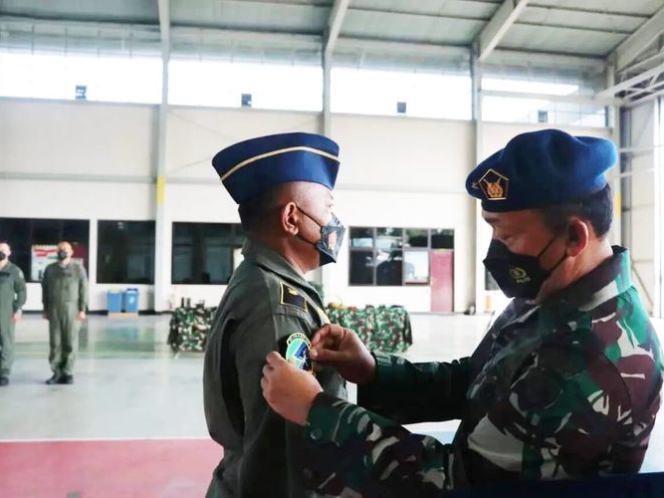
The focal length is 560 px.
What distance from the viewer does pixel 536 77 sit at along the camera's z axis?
16726 millimetres

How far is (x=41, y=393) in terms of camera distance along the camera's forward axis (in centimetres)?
613

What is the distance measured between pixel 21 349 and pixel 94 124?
7.43 metres

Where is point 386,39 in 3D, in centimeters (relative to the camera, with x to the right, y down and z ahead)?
(154, -589, 1570)

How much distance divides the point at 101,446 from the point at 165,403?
1428 mm

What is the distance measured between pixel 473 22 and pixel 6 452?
49.0 feet

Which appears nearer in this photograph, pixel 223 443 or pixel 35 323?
pixel 223 443

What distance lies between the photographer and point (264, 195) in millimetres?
1308

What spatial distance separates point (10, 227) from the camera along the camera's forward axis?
47.0 feet

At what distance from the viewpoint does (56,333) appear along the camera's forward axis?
6862mm

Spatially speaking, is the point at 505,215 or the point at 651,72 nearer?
the point at 505,215

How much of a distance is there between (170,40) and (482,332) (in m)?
10.9

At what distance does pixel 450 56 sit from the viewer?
52.7 ft

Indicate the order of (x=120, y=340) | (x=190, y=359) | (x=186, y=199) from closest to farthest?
1. (x=190, y=359)
2. (x=120, y=340)
3. (x=186, y=199)

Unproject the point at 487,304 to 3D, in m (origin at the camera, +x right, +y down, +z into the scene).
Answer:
(4.40, 1.57, 15.76)

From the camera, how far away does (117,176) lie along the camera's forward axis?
48.1 ft

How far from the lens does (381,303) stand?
15.4m

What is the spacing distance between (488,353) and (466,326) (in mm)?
11811

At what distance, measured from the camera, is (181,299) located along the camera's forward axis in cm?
1439

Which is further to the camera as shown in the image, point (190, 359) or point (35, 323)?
point (35, 323)

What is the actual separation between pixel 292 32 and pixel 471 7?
191 inches

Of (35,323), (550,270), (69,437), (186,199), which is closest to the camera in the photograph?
(550,270)

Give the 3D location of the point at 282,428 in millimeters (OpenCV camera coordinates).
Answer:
(-96, 349, 1088)
